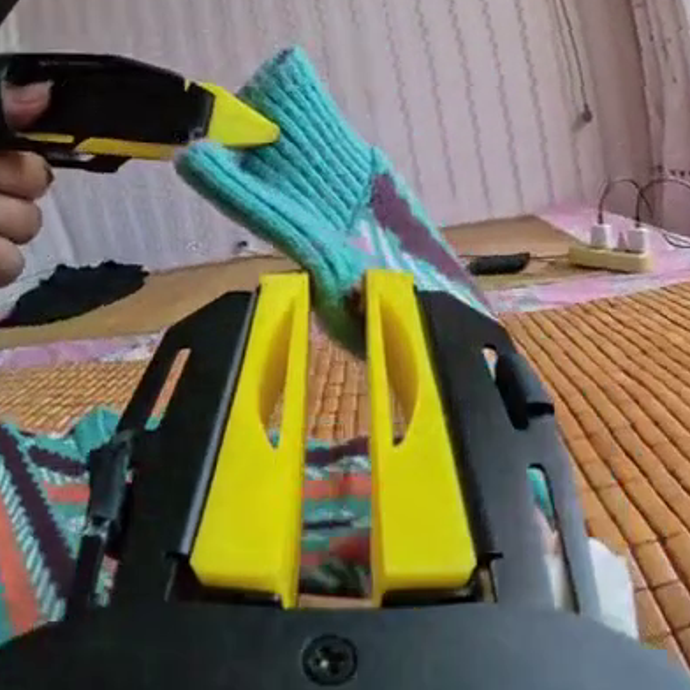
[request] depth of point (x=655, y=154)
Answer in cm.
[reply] 151.1 centimeters.
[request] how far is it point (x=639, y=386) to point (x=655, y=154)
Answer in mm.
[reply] 1471 millimeters.
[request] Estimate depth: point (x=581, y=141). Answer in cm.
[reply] 164.1 centimeters.
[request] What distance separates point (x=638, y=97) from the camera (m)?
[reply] 1.546 meters.
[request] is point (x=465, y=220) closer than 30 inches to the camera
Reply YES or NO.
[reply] NO.
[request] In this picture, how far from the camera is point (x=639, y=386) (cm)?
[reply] 51.7 centimeters.
